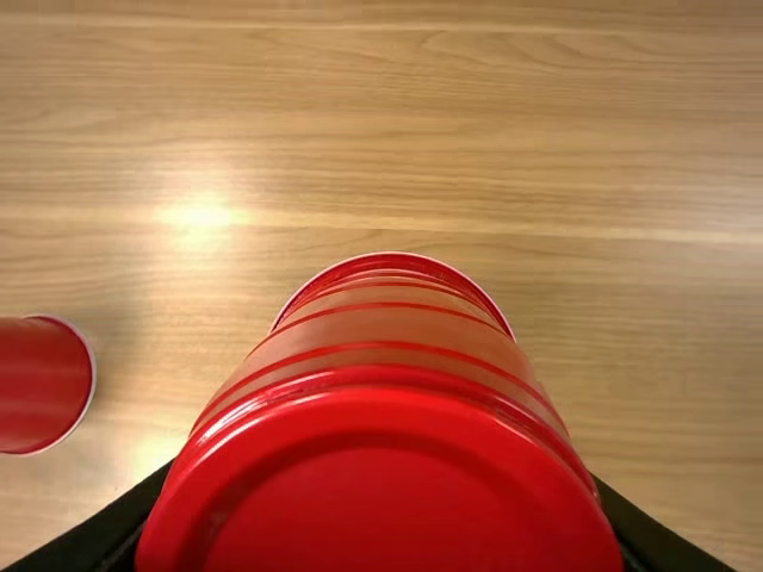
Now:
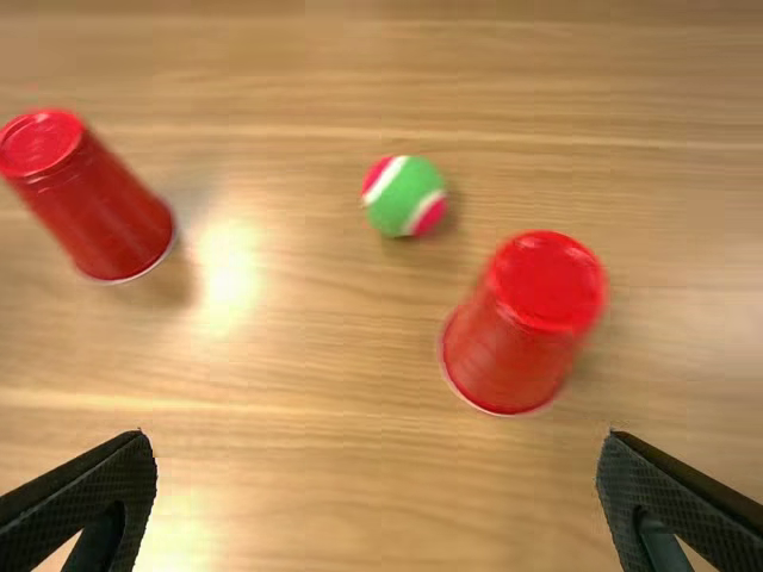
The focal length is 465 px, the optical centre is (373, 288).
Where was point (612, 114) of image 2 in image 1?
[653, 192]
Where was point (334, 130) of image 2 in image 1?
[286, 215]
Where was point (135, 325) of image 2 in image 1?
[51, 513]
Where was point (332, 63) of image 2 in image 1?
[281, 98]
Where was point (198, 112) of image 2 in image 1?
[106, 182]
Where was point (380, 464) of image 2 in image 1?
out of view
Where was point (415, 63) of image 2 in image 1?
[394, 99]
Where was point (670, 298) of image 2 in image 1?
[698, 479]
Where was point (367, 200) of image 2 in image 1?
hidden
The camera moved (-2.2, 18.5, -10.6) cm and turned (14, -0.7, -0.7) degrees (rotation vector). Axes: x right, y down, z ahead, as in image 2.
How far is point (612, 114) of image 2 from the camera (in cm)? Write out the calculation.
Match in image 1: (653, 192)
Lens distortion: small
Without the rotation = (653, 192) rotated by (-14, 0.7, 0.7) degrees = (656, 310)
Disparity in y = 310 - 114 = 196 px
Pixels from centre = 310 - 288 = 22 px
Depth = (focal length × move down - pixels from centre × move ahead) / disparity = (465 × 18.5 - 22 × (-10.6)) / 196 = (8602.5 - (-233.2)) / 196 = 8835.7 / 196 = 45.1 cm
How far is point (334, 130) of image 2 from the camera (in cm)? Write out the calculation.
Match in image 1: (286, 215)
Lens distortion: small
Without the rotation = (286, 215) rotated by (-14, 0.7, 0.7) degrees = (293, 328)
Disparity in y = 328 - 130 = 198 px
Pixels from centre = 328 - 288 = 40 px
Depth = (focal length × move down - pixels from centre × move ahead) / disparity = (465 × 18.5 - 40 × (-10.6)) / 198 = (8602.5 - (-424)) / 198 = 9026.5 / 198 = 45.6 cm
